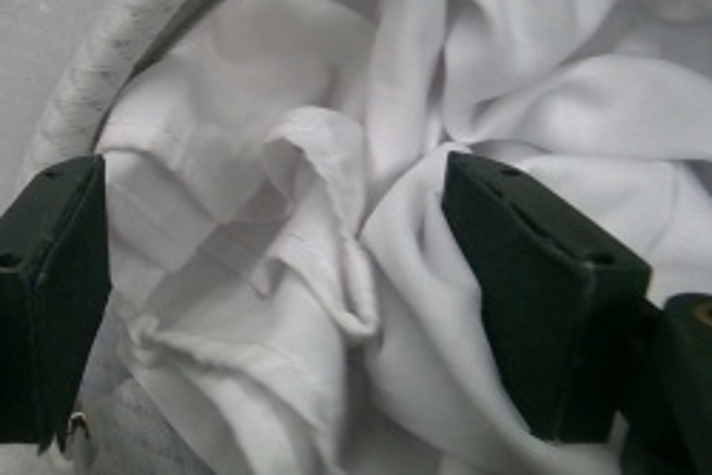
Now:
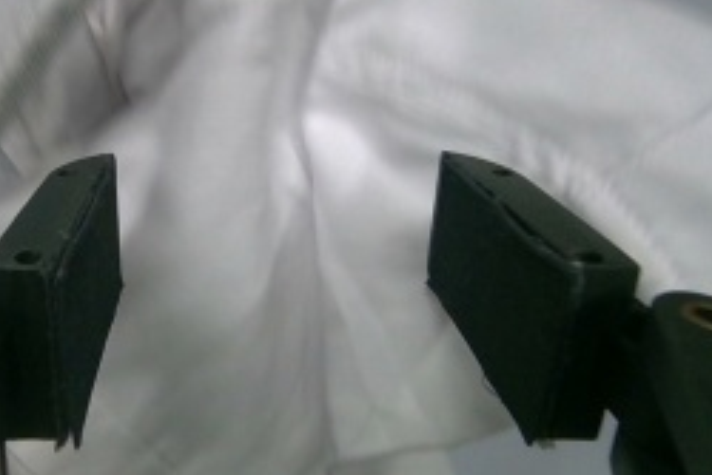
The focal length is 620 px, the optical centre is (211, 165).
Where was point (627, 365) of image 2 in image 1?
on the gripper
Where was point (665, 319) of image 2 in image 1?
on the gripper
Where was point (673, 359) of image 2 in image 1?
on the gripper
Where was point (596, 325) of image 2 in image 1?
on the gripper
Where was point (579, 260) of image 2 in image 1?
on the gripper
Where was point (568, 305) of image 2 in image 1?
on the gripper
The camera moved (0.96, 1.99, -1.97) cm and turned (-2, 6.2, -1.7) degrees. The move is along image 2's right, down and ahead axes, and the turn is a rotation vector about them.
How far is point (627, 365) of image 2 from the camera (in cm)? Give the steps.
Same point in image 1: it moves with the camera, so can't triangulate
Estimated depth ~ 6.8 cm
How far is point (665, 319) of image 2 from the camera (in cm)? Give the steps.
Same point in image 1: it moves with the camera, so can't triangulate
Estimated depth ~ 6.3 cm
